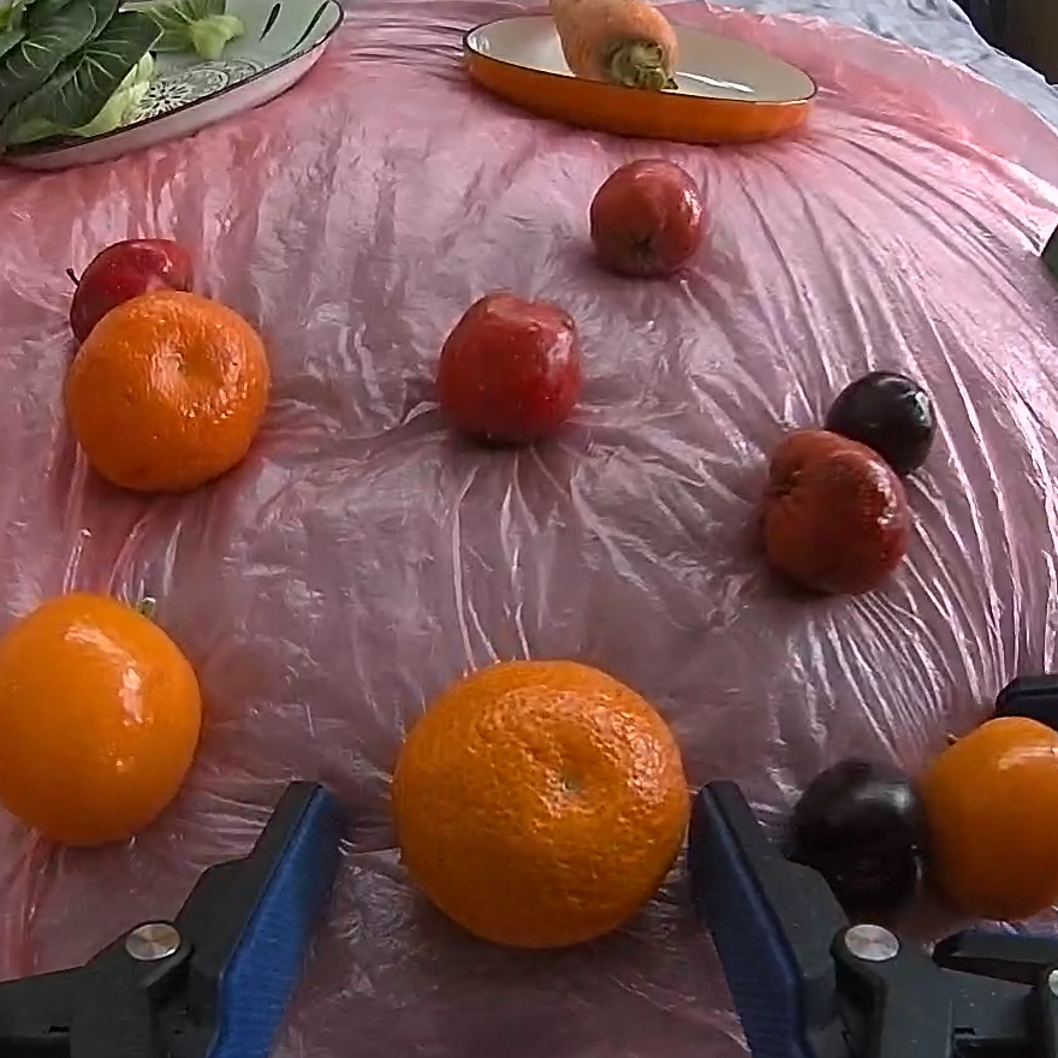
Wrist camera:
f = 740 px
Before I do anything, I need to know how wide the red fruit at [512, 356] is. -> 3 cm
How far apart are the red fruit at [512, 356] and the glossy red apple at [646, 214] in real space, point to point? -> 7 cm
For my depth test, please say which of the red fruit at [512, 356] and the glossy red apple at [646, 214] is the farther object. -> the glossy red apple
